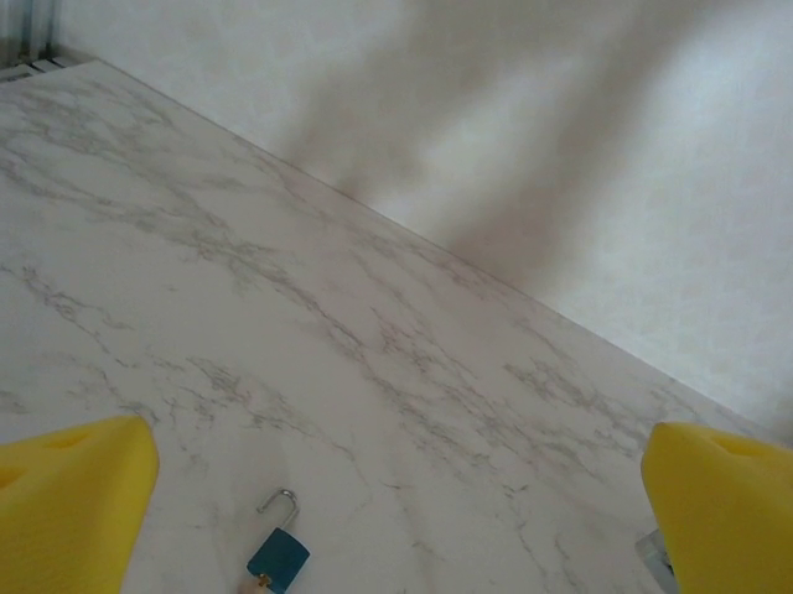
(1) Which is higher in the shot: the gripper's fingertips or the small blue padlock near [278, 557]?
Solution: The gripper's fingertips are higher in the shot.
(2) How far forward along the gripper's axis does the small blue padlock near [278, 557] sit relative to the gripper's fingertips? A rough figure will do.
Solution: Looks like 0.09 metres.
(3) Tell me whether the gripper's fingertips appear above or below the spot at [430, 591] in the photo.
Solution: In the photo, the gripper's fingertips are above the spot at [430, 591].
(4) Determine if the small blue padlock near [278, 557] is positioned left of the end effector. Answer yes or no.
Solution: yes
